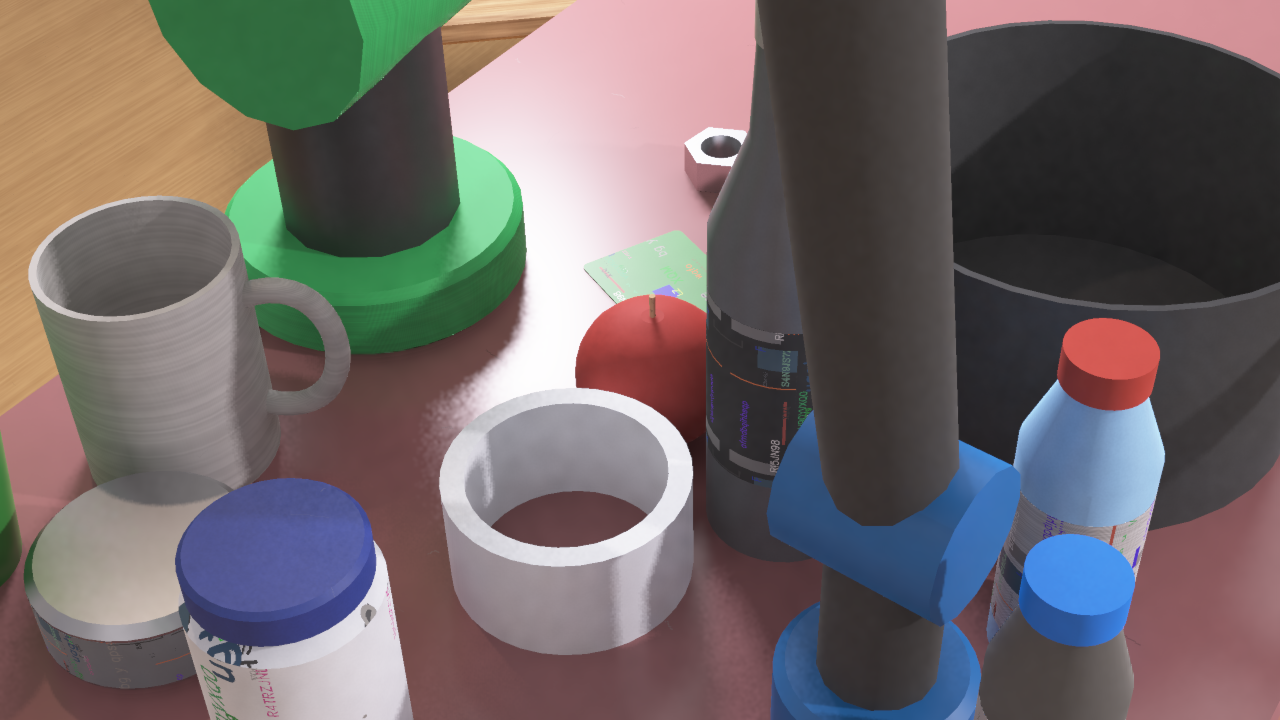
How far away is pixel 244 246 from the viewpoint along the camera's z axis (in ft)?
2.51

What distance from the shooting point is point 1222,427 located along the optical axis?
0.64 metres

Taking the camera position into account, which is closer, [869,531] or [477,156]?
[869,531]

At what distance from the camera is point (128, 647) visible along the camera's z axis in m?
0.60

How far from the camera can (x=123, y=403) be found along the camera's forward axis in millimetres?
652

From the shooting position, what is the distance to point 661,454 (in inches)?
25.47

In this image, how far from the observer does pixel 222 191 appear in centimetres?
223.6

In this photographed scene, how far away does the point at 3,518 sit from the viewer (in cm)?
64.9

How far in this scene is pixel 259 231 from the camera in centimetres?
77.5

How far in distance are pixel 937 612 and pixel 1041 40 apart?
329mm

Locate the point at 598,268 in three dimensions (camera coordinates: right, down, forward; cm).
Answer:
(-1.9, -4.3, 80.4)

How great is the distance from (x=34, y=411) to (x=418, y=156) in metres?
0.20

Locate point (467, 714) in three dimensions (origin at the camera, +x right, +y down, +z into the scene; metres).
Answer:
(-0.061, 0.126, 0.611)

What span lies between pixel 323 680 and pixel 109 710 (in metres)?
0.14

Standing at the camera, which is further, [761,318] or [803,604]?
[803,604]

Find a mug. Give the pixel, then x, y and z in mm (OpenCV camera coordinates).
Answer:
[179, 354], at (-173, -2, 642)

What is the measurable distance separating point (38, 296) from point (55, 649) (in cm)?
13.0
